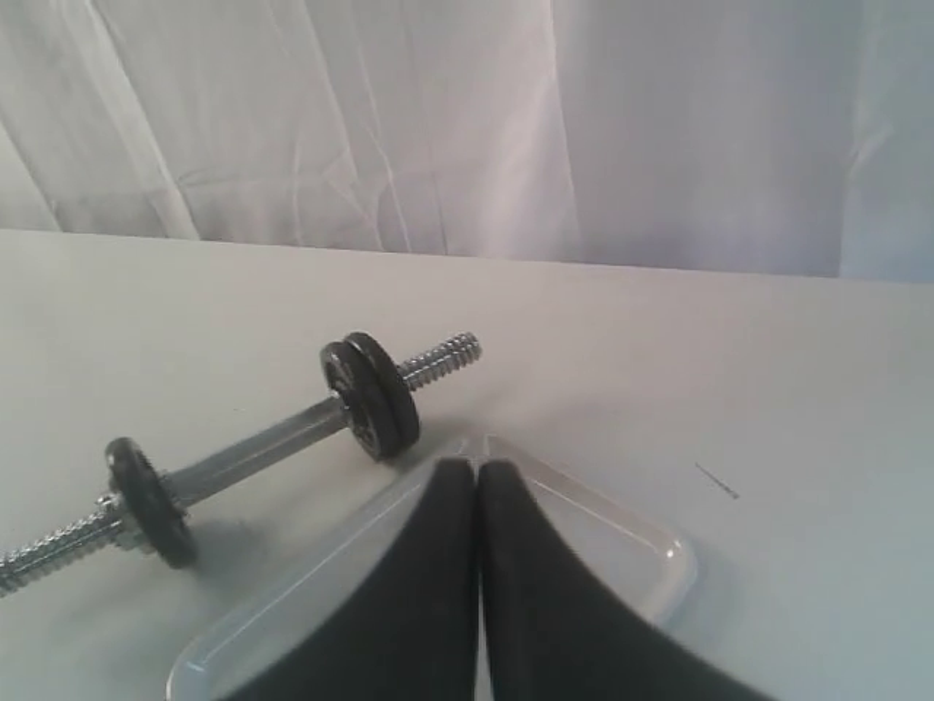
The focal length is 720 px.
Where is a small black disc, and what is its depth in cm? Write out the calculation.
Location: (161, 519)
Edge pixels: (109, 444), (190, 562)
Apparent size = √((190 − 109)² + (562 − 444)²) = 143 px
Physical size ≈ 8.5 cm
Distance from the camera = focal length × physical size ÷ apparent size = 720 × 8.5 ÷ 143 = 42.8 cm
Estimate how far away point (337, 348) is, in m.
0.490
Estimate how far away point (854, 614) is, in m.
0.388
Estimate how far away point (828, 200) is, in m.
0.626
